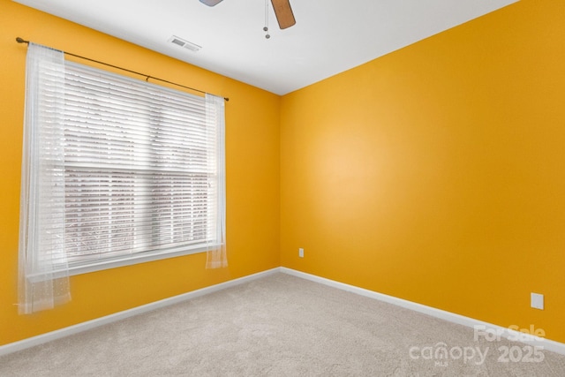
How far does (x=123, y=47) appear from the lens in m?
2.63

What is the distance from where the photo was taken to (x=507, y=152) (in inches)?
86.1

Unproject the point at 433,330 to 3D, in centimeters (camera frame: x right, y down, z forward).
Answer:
(131, 124, 231)

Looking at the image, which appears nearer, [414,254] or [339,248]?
[414,254]

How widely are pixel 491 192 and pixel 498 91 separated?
2.79ft

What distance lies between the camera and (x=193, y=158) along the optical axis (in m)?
3.14

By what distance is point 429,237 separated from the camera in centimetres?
262

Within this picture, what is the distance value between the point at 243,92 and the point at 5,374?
347 cm

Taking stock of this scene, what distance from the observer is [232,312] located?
271 centimetres

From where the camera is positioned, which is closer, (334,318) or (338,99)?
(334,318)

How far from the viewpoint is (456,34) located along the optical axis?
8.02ft

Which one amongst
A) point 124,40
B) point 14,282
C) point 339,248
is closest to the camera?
point 14,282

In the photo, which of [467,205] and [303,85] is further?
[303,85]

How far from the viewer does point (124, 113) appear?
2604 millimetres

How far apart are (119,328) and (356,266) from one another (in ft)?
8.29

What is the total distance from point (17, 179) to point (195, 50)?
1.98 meters

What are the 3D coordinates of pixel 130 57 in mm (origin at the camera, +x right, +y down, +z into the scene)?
(-1537, -1318, 2670)

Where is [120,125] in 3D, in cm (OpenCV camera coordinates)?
(-158, -61, 258)

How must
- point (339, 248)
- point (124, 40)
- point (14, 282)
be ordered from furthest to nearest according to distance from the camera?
point (339, 248)
point (124, 40)
point (14, 282)

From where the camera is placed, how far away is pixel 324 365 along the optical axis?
6.15ft

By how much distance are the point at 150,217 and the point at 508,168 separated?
11.0 ft

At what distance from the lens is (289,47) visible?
2795 mm

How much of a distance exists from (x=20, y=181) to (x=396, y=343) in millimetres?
3270
